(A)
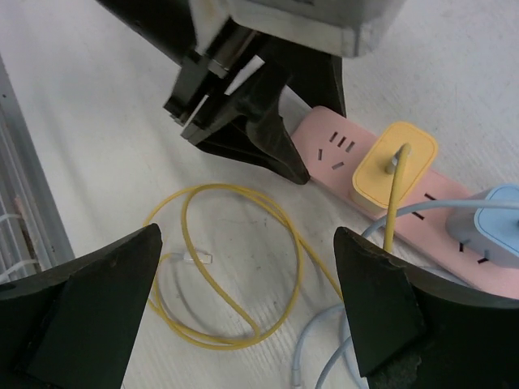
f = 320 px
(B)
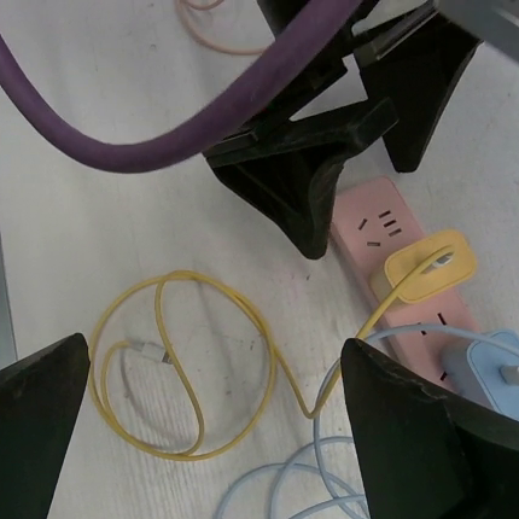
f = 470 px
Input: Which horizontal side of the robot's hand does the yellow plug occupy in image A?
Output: right
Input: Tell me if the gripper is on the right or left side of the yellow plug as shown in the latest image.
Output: left
